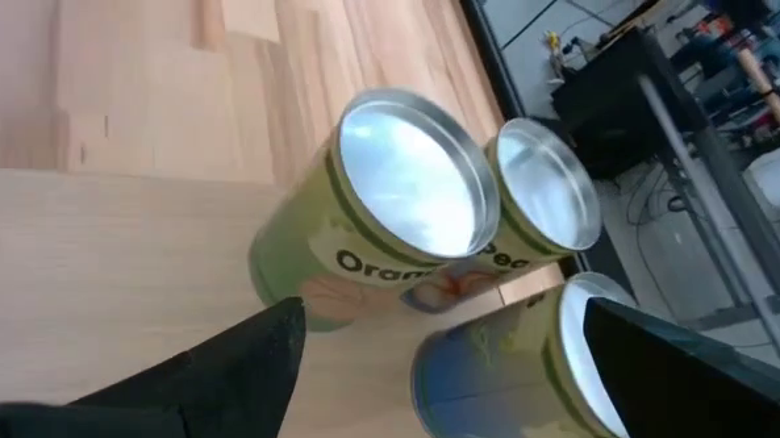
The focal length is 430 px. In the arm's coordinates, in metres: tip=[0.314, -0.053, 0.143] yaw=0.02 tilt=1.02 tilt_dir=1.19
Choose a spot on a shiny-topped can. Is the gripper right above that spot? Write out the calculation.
Shiny-topped can: at (550, 225)
Going straight down, the gripper lands at: (301, 388)
Error right in the picture: about 0.067 m
Error up in the picture: about 0.059 m
Picture right, in the arm's axes = (cos(yaw), sin(yaw)) = (cos(0.02), sin(0.02)) = (1.000, 0.020)
Picture up, in the arm's axes = (-sin(yaw), cos(yaw)) = (-0.020, 1.000)
Move = error right * picture right + error up * picture up = 0.067 * (1.000, 0.020) + 0.059 * (-0.020, 1.000) = (0.066, 0.060) m
Target = tip + move = (0.314, -0.053) + (0.066, 0.060) = (0.380, 0.007) m
Length of the move = sqrt(0.066^2 + 0.060^2) = 0.089 m
Lined up (within 0.02 m)? 0.089 >= 0.02, so no
